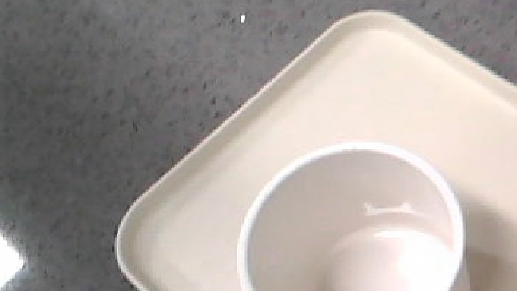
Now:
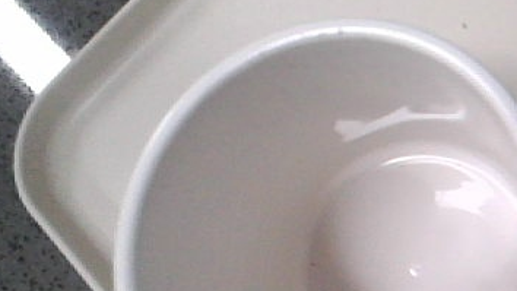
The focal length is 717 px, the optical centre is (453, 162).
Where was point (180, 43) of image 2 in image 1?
[227, 172]
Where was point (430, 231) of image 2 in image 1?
[393, 278]
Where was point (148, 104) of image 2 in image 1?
[205, 210]
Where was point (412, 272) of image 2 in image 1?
out of view
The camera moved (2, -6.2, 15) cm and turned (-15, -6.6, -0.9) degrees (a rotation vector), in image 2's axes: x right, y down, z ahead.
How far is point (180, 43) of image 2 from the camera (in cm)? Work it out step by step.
In image 1: (227, 172)
Lens distortion: small
Without the rotation = (227, 172) rotated by (15, 6.6, 0.9) degrees = (311, -20)
Disparity in x = 311 - 180 = 131 px
Pixels from centre = 311 - 453 = -142 px
Depth = (focal length * move right - pixels from centre * move ahead) / disparity = (717 * 2 - (-142) * 15) / 131 = (1434 - (-2130)) / 131 = 3564 / 131 = 27.2 cm
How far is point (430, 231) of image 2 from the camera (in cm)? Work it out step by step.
In image 1: (393, 278)
Lens distortion: small
Without the rotation = (393, 278) rotated by (15, 6.6, 0.9) degrees = (476, 88)
Disparity in y = 88 - 231 = -143 px
Pixels from centre = 88 - 162 = -74 px
Depth = (focal length * move down - pixels from centre * move ahead) / disparity = (717 * (-6.2) - (-74) * 15) / (-143) = (-4445.4 - (-1110)) / (-143) = -3335.4 / (-143) = 23.3 cm
